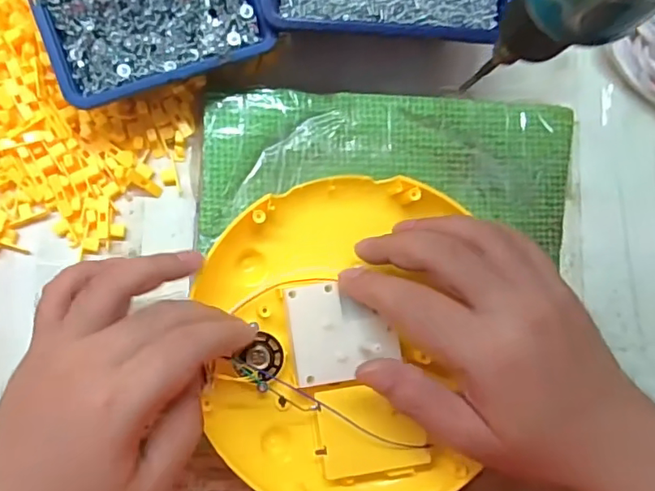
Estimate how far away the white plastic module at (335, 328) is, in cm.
28.6
